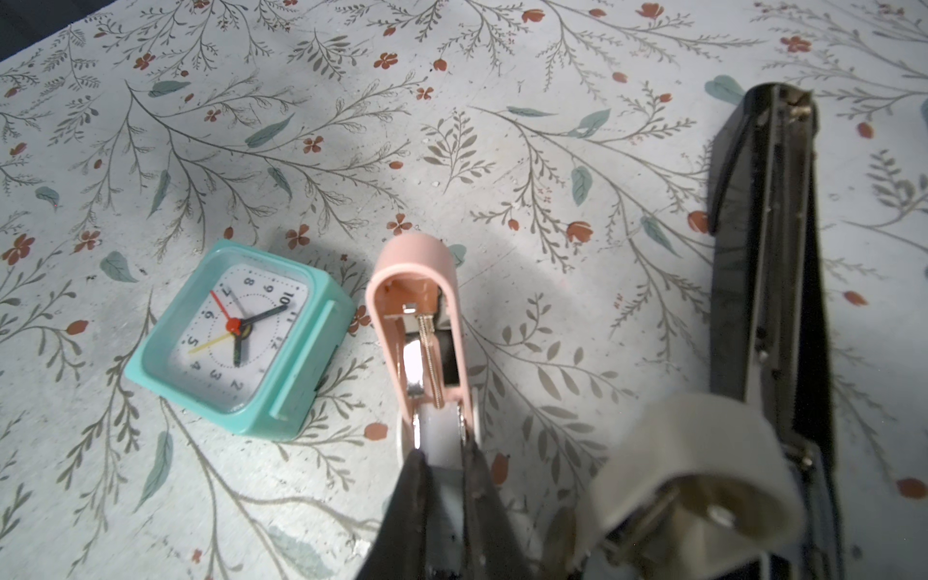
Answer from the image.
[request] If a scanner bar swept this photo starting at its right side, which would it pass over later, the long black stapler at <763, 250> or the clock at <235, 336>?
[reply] the clock
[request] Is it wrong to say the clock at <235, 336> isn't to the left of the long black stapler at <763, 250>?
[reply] yes
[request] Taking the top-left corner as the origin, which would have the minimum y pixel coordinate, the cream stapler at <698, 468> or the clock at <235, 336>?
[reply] the clock
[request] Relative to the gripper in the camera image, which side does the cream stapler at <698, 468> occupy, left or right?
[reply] right
